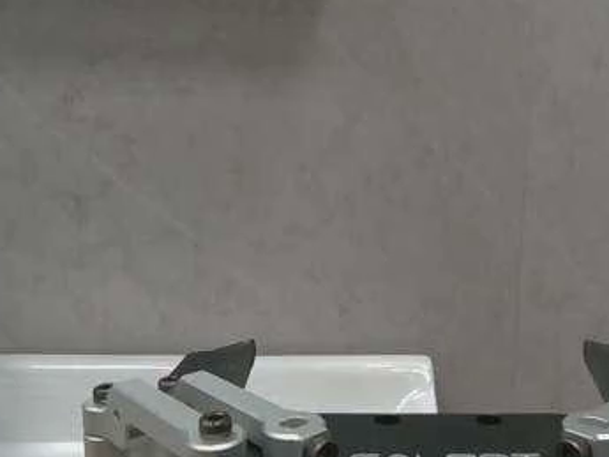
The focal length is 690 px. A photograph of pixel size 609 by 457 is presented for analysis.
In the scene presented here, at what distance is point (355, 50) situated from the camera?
22.55 inches

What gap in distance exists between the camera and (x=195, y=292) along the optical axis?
0.616 metres

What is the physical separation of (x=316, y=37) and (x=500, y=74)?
0.160 meters

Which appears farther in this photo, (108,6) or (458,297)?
(458,297)

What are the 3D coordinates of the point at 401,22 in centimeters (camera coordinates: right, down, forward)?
(8.2, -17.4, 56.7)

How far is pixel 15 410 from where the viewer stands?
1.984ft

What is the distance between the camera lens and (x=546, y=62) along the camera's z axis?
57.1cm

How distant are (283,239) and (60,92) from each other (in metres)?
0.218

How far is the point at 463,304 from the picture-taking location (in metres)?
0.615

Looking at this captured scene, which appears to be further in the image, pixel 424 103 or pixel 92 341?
pixel 92 341

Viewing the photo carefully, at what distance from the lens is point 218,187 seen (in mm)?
598

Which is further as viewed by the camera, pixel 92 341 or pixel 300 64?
pixel 92 341

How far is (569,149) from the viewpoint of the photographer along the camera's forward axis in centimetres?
58.6

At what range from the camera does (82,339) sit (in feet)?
2.053

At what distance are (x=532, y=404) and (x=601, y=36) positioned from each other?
1.129 feet

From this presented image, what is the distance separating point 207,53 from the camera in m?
0.576

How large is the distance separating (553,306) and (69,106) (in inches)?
17.87

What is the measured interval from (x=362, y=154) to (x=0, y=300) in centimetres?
33.1

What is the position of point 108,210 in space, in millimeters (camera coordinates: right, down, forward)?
(-162, -16, 603)

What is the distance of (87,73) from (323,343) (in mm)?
304

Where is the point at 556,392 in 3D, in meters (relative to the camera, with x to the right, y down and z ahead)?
(0.237, 0.154, 0.630)
